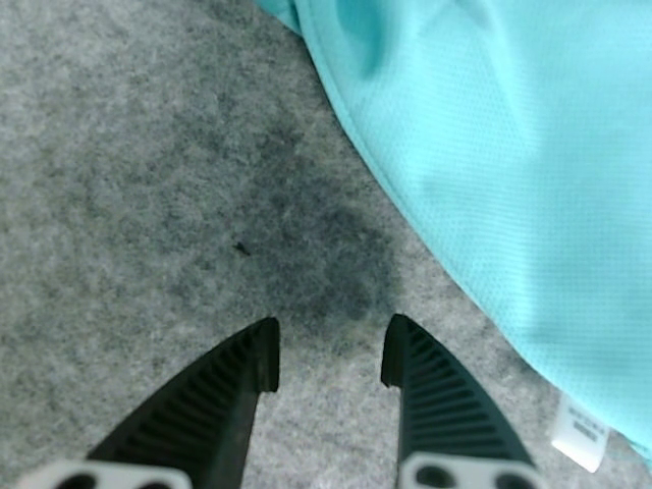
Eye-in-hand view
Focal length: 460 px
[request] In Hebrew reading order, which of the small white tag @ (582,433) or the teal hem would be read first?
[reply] the small white tag
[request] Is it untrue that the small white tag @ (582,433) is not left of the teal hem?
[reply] no
